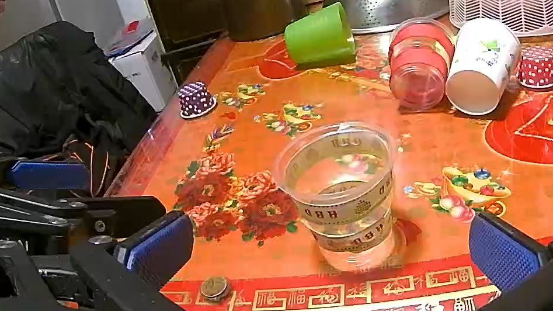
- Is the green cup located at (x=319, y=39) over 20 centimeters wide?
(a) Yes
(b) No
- (b) No
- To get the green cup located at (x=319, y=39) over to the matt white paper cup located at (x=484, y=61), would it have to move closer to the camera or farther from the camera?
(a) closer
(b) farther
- (a) closer
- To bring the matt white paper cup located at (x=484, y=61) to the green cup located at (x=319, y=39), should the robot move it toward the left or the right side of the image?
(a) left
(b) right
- (a) left
